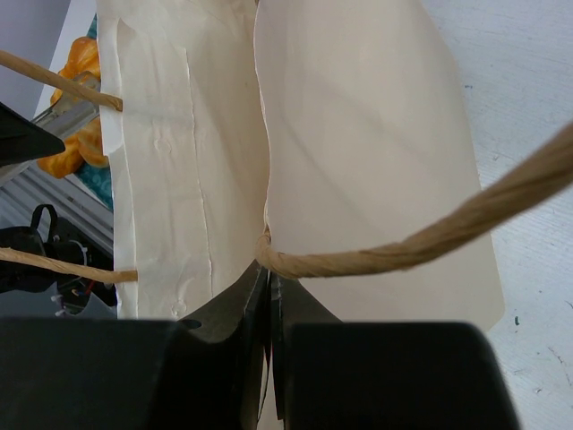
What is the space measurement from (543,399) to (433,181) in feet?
0.739

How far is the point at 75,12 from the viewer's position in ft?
2.035

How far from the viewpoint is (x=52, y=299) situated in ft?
2.016

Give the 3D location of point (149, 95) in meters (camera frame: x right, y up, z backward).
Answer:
(-0.085, 0.077, -0.216)

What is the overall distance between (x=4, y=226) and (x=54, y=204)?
0.154 m

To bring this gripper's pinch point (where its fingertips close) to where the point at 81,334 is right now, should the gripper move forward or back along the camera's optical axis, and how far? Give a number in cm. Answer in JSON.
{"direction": "back", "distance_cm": 11.7}

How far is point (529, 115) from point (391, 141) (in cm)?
13.7

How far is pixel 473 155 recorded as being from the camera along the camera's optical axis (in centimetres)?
35.0

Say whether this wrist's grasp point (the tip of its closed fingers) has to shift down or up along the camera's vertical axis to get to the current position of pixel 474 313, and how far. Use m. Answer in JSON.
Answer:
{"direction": "down", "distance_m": 0.073}

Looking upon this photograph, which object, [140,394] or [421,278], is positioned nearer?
[140,394]

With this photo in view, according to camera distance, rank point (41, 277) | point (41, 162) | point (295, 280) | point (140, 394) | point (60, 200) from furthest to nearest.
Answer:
point (60, 200) > point (41, 162) > point (41, 277) > point (295, 280) > point (140, 394)

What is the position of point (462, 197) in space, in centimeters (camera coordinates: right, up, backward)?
(17.0, 2.2, -33.7)

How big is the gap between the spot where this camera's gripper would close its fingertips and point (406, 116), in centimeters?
24.7

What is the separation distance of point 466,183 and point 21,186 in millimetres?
778

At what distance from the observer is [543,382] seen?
12.68 inches

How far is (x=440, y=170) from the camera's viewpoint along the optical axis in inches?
13.24

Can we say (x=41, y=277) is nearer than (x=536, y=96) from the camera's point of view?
No

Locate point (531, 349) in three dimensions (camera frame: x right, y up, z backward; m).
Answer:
(0.230, -0.122, -0.326)

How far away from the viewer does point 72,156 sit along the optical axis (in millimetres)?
559

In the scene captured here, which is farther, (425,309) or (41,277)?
(41,277)

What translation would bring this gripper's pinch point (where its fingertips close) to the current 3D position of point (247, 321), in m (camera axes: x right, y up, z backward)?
(-0.002, -0.006, 0.071)

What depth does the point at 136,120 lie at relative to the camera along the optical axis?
21.1 centimetres

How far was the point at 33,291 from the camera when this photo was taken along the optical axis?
1.667ft

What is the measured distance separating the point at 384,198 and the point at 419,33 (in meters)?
0.179

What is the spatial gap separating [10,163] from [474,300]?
1.479ft

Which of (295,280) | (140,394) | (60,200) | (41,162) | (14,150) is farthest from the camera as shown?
(60,200)

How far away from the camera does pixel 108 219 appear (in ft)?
1.925
